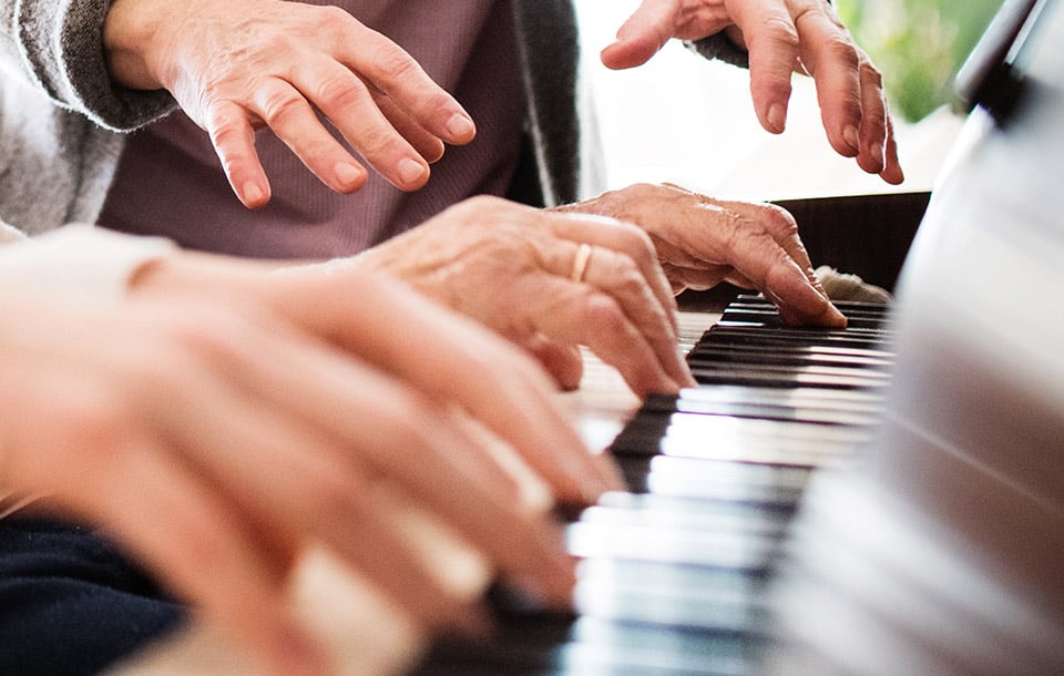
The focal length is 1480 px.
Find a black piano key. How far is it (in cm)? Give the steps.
Pixel: (788, 377)
Opposite edges: (691, 370), (888, 379)
Apparent size = sqrt((888 - 691)^2 + (379 - 370)^2) = 197 px
True size: about 9.0 cm
Depth = focal length * true size / apparent size = 1480 * 9.0 / 197 = 67.6 cm
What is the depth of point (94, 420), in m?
0.379
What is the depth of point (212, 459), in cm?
38.5
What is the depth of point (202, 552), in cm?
37.5
